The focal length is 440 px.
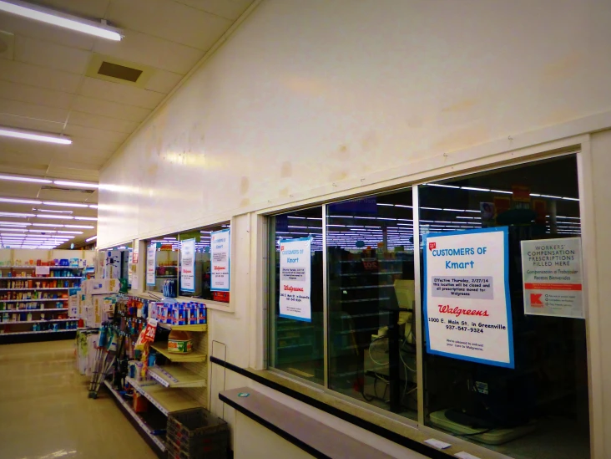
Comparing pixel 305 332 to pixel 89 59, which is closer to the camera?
pixel 305 332

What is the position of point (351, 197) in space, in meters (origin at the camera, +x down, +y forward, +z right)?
(-0.20, 2.80, 0.30)

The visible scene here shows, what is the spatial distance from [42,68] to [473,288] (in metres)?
5.19

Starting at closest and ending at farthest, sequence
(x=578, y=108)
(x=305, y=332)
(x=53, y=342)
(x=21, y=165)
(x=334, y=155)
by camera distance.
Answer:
(x=578, y=108), (x=334, y=155), (x=305, y=332), (x=21, y=165), (x=53, y=342)

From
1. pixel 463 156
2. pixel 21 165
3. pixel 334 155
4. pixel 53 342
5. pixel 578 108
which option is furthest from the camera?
pixel 53 342

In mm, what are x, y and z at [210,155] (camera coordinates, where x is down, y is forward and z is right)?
(-771, 4611, -995)

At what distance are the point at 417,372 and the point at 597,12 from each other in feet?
5.72

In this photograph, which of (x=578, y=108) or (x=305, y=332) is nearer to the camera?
(x=578, y=108)

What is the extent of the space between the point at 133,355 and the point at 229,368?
2473mm

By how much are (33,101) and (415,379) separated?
235 inches

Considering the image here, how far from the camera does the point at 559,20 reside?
1729mm

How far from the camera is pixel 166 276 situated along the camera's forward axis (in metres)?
6.07

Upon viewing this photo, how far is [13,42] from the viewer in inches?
173

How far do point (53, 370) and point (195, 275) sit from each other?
17.1 feet

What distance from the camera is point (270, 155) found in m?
3.60

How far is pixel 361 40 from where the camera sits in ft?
8.88

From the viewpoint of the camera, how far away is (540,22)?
1.79 meters

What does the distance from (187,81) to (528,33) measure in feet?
14.2

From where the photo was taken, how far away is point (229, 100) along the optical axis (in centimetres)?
431

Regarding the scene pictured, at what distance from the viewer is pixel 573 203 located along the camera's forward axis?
70.2 inches

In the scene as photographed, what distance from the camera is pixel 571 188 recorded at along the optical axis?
1.82 metres

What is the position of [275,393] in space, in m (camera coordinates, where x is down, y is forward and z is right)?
(1.23, 3.30, -0.22)

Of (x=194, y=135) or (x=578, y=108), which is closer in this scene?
(x=578, y=108)
